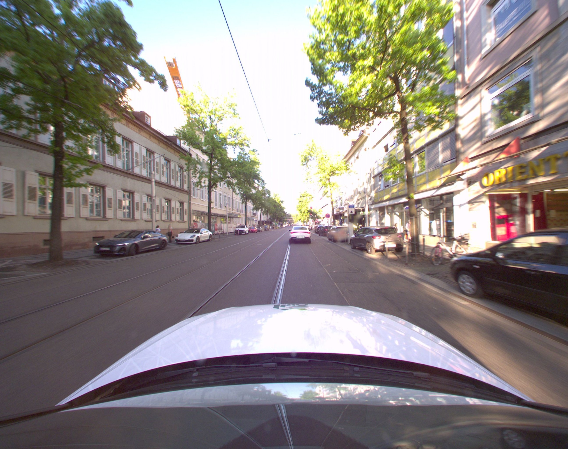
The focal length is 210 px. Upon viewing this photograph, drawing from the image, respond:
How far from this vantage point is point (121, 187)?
17.7 m

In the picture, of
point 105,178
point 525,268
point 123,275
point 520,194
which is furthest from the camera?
point 105,178

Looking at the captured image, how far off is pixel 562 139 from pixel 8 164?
2222 centimetres

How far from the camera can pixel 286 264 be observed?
8.23 meters

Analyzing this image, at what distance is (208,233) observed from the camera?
73.6 ft

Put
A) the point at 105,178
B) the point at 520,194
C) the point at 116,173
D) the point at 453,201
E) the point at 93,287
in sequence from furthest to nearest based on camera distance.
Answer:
the point at 116,173 > the point at 105,178 > the point at 453,201 > the point at 520,194 > the point at 93,287

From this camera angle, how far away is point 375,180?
22104mm

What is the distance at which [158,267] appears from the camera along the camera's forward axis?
327 inches

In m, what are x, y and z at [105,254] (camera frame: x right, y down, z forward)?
(-9.74, 1.63, 11.35)

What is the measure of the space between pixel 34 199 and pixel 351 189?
3118 cm

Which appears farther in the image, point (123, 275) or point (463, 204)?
point (463, 204)

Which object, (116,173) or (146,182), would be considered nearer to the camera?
(116,173)

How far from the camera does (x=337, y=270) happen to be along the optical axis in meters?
7.12

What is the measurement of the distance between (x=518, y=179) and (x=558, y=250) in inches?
285

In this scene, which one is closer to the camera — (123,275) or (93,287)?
(93,287)

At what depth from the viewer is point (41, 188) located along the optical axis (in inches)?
482

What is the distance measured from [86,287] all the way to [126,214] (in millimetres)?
15906

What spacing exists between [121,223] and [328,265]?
18.2 meters

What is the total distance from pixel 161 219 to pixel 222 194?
67.9ft

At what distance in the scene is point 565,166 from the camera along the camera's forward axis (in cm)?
674

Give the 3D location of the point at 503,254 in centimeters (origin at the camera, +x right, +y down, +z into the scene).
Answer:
(419, 60, 413)

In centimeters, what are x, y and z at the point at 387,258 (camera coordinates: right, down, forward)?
(432, 150, 921)

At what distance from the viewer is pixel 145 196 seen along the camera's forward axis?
20.5 meters
